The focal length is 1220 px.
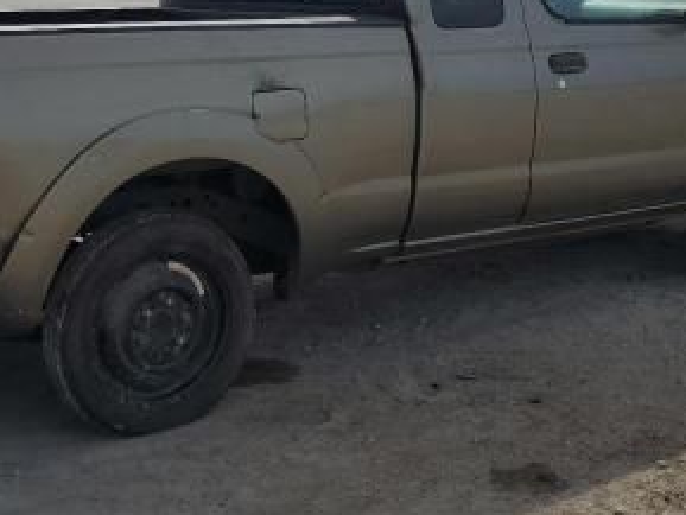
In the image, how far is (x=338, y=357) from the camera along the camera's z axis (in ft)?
16.8

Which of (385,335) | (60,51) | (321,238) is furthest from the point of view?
(385,335)

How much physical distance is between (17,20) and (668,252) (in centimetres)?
366

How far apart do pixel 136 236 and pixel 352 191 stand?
0.88 meters

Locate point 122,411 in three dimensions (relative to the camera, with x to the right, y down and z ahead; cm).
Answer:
(-76, 53, 418)

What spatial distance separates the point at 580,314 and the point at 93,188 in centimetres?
264

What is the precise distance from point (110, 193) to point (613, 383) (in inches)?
84.2

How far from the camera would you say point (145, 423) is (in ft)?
13.9

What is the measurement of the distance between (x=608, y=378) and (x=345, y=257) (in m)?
1.15

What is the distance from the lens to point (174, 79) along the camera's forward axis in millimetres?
3977

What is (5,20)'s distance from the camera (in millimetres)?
5246

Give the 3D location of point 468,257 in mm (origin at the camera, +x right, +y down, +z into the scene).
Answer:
(658, -6, 6506)

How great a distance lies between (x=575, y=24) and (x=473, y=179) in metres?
0.85

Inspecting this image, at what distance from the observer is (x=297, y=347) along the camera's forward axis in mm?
5228

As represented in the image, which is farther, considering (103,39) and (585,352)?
(585,352)

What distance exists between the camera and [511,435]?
4.37m

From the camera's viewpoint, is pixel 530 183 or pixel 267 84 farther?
pixel 530 183

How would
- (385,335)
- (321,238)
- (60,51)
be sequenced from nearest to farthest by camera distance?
(60,51)
(321,238)
(385,335)

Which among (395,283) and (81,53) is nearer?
(81,53)

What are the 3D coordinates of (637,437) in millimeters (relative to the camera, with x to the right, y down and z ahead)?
(1005, 611, 4358)

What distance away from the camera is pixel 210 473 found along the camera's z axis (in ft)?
13.1

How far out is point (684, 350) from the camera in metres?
5.24

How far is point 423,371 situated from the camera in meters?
4.97
